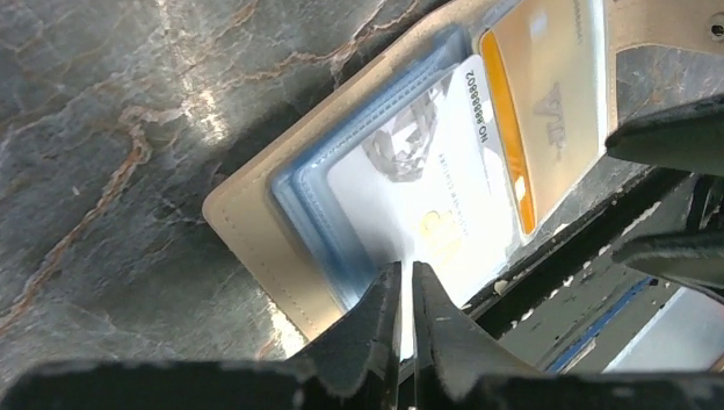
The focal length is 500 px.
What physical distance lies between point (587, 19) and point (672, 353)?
0.398 metres

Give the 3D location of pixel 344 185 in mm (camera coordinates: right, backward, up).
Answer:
(-4, -128, 5)

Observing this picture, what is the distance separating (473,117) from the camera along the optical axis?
146 mm

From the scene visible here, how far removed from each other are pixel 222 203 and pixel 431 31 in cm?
7.0

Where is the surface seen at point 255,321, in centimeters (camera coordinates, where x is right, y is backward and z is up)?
(-2.8, -13.9, -3.1)

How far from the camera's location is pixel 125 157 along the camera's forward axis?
105mm

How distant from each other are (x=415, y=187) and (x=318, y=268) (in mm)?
35

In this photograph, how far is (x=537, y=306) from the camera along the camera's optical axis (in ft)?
0.781

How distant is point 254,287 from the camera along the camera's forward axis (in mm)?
135

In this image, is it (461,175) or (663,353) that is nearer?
(461,175)

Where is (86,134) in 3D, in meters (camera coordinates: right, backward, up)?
(-0.051, -0.100, 0.013)

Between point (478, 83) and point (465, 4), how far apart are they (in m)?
0.022

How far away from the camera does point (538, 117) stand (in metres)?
0.167

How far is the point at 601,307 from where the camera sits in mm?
288

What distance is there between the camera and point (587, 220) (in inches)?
10.44

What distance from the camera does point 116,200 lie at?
107 mm

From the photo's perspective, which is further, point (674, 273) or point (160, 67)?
point (674, 273)

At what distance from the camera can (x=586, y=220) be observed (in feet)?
0.864

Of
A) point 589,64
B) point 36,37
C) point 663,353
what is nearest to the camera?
point 36,37

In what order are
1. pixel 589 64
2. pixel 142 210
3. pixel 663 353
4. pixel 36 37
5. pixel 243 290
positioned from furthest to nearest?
pixel 663 353 → pixel 589 64 → pixel 243 290 → pixel 142 210 → pixel 36 37

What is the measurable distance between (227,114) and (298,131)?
0.017 m

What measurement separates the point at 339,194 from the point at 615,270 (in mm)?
222

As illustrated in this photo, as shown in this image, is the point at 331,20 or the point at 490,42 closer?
the point at 331,20
